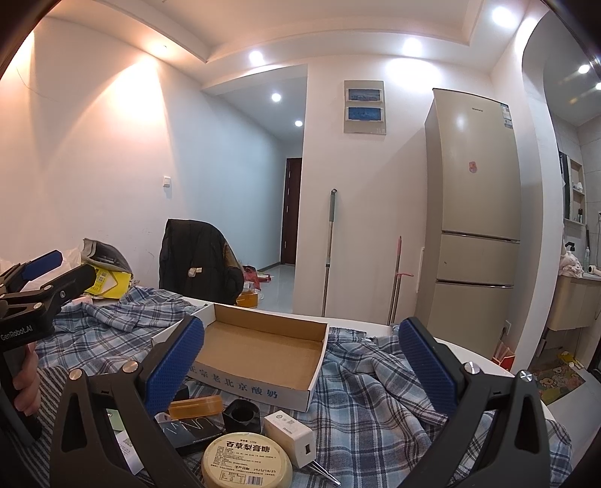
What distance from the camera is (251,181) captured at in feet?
11.23

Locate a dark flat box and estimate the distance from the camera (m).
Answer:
(192, 432), 0.150 m

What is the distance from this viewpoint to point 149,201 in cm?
172.2

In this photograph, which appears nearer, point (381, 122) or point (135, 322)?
point (135, 322)

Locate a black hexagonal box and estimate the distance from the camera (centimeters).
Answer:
[242, 415], 18.6 centimeters

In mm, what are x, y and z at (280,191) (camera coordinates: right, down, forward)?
(-380, -1189, 4502)

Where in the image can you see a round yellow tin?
(246, 460)

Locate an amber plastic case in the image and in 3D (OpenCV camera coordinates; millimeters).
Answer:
(195,405), at (-104, 156, 176)

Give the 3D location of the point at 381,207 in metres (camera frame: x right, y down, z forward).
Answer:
(0.580, -0.308, 1.547)

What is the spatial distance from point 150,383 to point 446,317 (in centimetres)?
131.1

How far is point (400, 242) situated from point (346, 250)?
442mm

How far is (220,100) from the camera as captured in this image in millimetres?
2347

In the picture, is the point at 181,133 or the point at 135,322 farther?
the point at 181,133

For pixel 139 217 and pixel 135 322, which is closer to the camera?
pixel 135 322

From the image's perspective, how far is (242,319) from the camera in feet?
1.43

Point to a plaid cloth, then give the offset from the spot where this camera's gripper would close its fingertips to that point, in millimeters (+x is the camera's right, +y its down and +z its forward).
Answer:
[368, 398], offset (91, 159, 122)

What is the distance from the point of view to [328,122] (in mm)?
1606

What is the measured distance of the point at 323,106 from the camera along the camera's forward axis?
1.60 metres

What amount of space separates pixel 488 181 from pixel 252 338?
4.209 ft

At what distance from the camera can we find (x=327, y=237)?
1694 millimetres

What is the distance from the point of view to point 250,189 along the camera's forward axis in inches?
134.58

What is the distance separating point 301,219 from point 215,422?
1.62 metres

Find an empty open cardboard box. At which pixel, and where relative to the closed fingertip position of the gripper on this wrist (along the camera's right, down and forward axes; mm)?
[263, 349], offset (-63, 134, 240)
